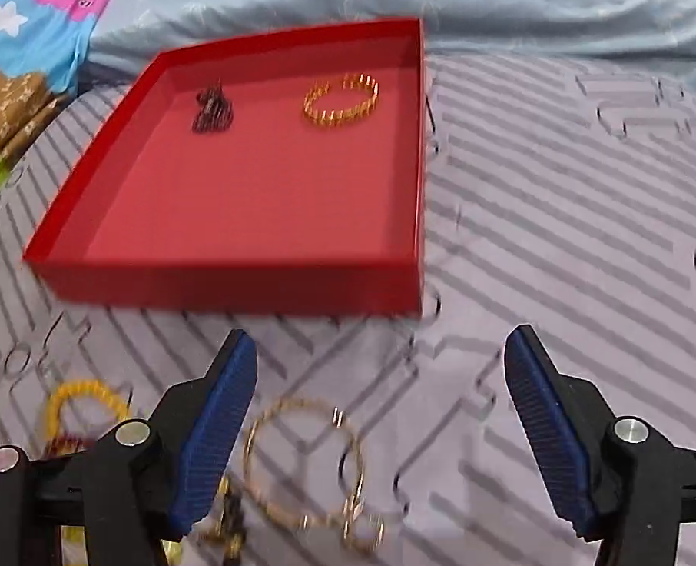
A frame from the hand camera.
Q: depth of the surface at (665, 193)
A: 24.9 cm
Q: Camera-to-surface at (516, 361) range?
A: 10.8 cm
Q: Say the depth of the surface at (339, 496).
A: 19.6 cm
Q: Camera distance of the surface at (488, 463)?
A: 19.1 cm
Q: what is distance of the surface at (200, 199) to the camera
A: 31.8 cm
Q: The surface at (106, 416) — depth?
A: 23.4 cm
